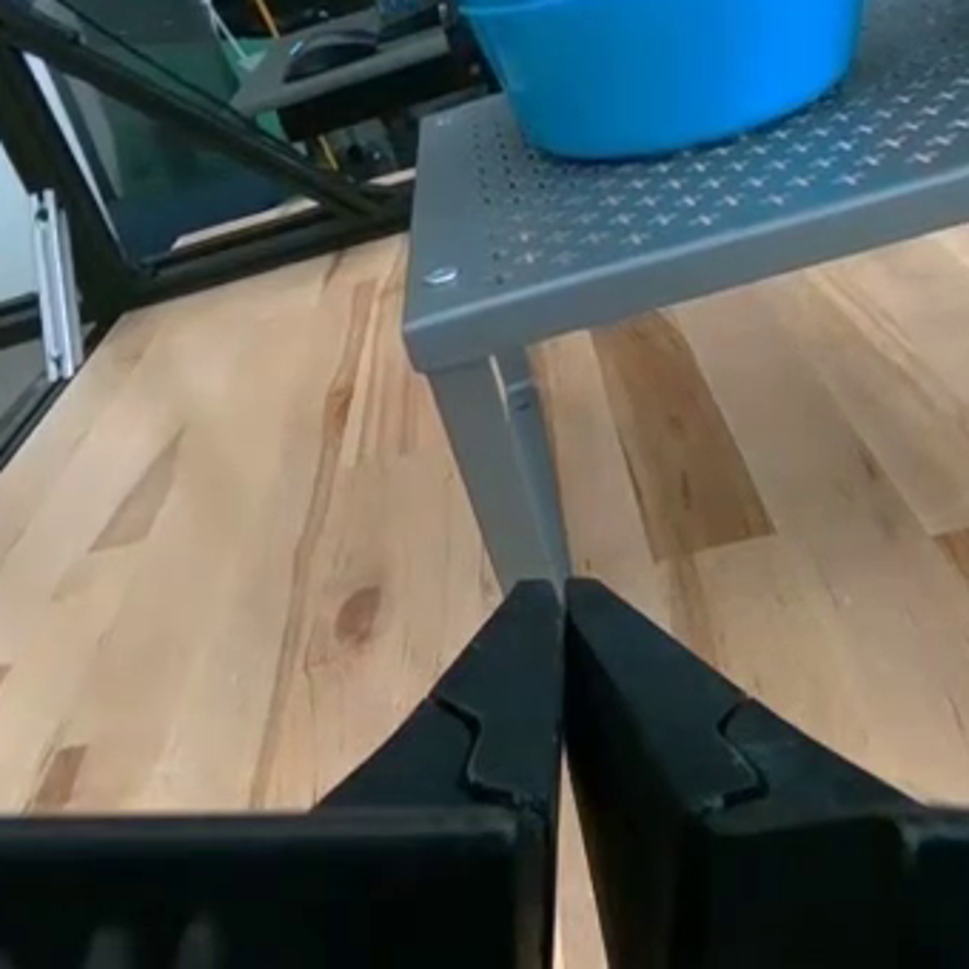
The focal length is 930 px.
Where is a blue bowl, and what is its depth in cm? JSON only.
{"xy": [648, 66], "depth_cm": 21.9}
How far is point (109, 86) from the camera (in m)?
0.672
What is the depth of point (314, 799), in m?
0.280
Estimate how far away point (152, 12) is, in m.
2.858
